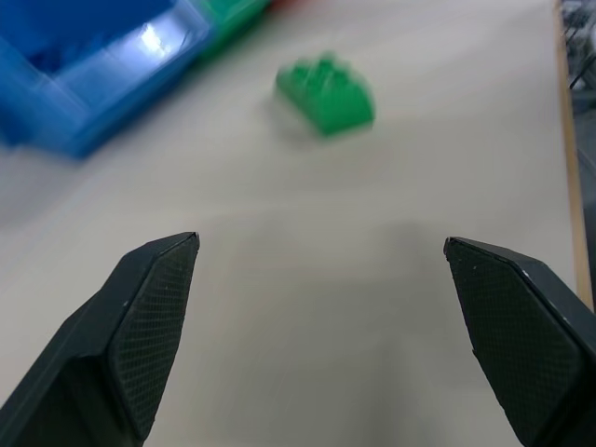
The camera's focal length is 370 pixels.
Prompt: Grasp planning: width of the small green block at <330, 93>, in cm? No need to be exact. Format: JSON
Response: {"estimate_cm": 4}

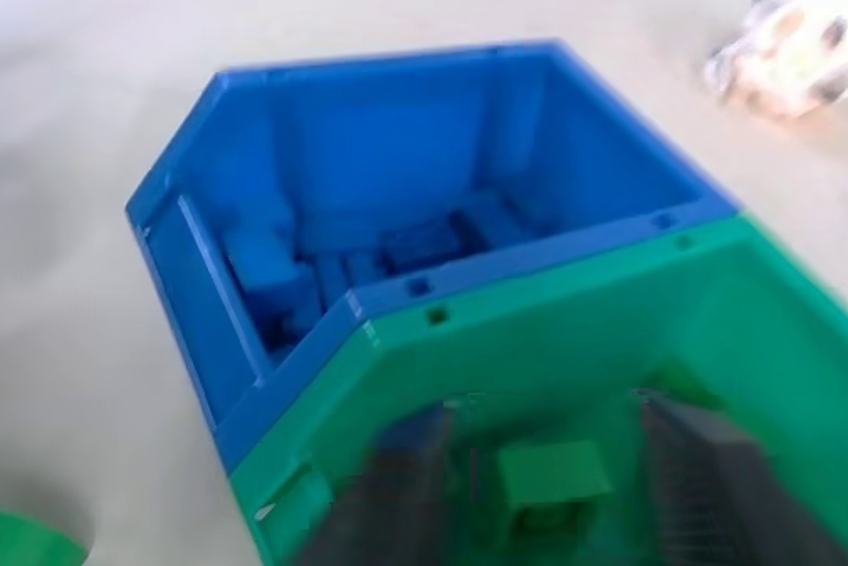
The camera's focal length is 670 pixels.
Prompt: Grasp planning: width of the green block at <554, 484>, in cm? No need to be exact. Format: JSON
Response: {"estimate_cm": 3}

